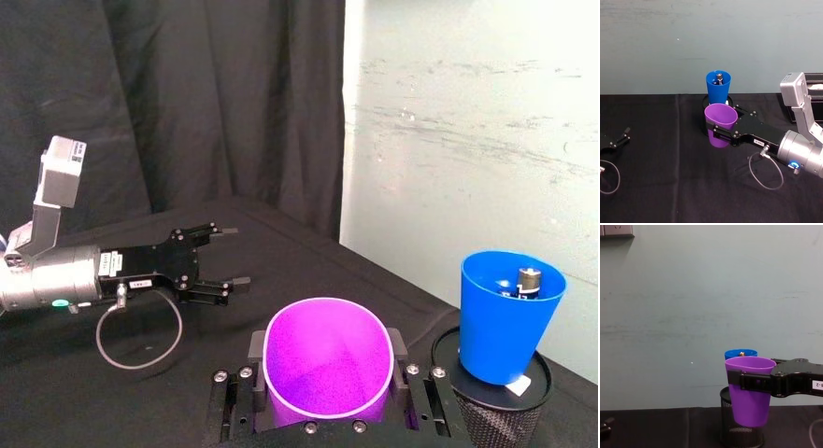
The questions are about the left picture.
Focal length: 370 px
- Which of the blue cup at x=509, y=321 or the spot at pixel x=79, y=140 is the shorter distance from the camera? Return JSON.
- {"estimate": "blue cup at x=509, y=321"}
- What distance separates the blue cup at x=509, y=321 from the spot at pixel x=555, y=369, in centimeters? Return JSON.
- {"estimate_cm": 24.4}
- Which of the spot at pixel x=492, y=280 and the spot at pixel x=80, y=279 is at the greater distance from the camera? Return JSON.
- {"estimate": "spot at pixel x=80, y=279"}
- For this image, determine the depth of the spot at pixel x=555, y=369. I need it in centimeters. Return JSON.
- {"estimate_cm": 39.8}
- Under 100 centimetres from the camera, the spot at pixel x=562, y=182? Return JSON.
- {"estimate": true}
